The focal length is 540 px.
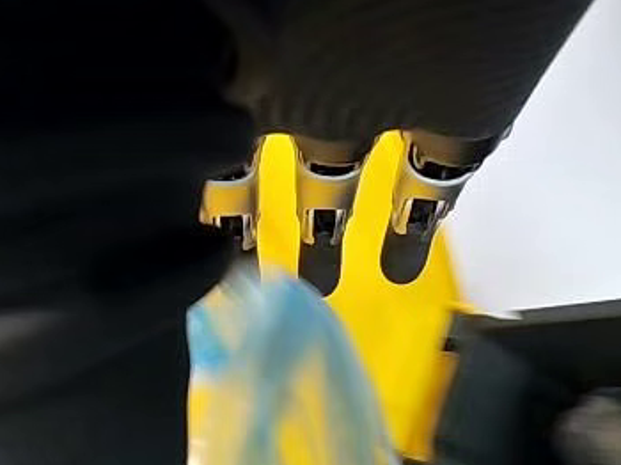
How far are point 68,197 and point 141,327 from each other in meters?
0.01

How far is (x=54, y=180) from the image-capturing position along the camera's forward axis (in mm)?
45

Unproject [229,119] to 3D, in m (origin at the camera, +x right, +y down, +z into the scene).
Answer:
(-0.009, -0.012, 0.061)

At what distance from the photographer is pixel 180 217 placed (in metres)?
0.06

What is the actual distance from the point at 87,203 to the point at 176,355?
0.066 feet

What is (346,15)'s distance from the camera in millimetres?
65

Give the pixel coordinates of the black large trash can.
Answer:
(508, 419)

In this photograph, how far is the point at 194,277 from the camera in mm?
58

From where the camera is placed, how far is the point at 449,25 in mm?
69

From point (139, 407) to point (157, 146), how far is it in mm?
26

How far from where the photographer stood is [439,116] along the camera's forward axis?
0.09 meters

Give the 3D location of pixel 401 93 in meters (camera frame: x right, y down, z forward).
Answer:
(0.013, -0.019, 0.080)

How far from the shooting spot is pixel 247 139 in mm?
67

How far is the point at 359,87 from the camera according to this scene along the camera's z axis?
0.08 meters

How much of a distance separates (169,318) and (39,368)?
1.5cm
